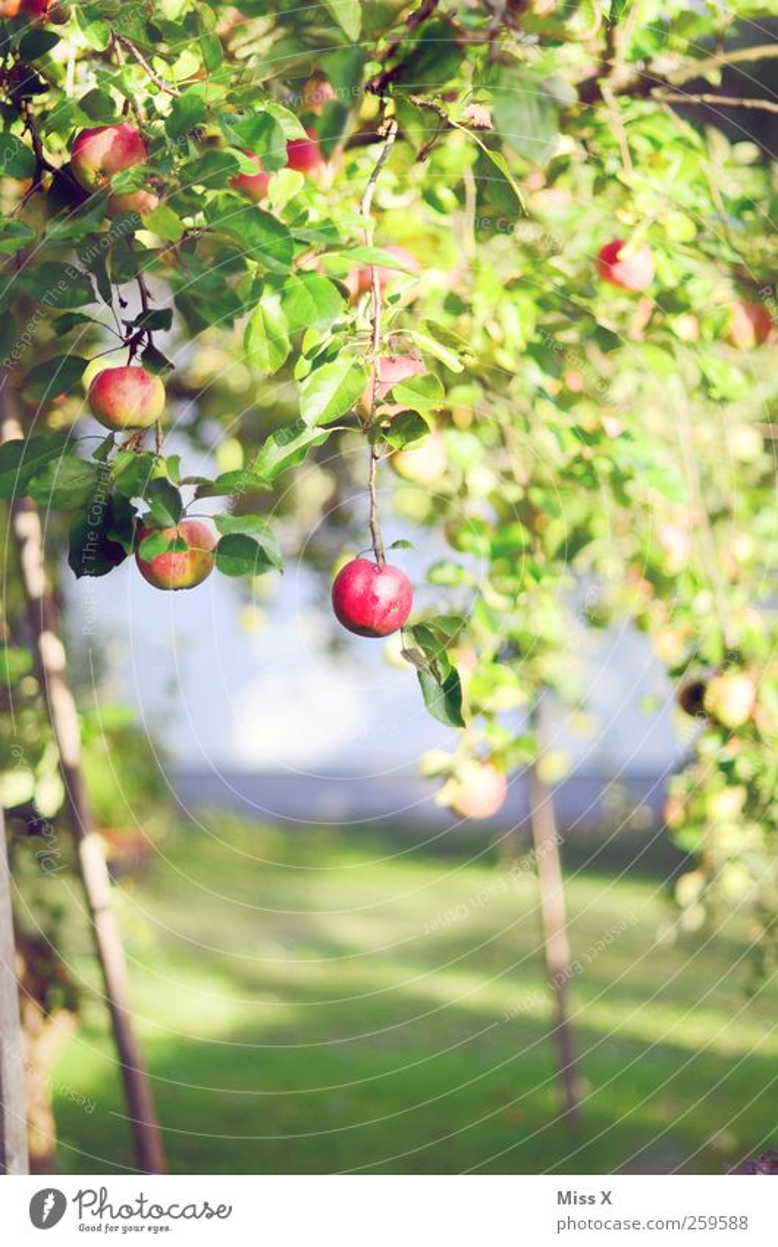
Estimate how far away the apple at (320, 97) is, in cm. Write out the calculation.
Endpoints: (304, 107), (330, 83)
Actual size ~ 2.8 cm
Apparent size = sqrt((330 - 304)**2 + (107 - 83)**2) = 35 px
Focal length ~ 1180 px
Depth = focal length * actual size / apparent size = 1180 * 2.8 / 35 = 94.4 cm
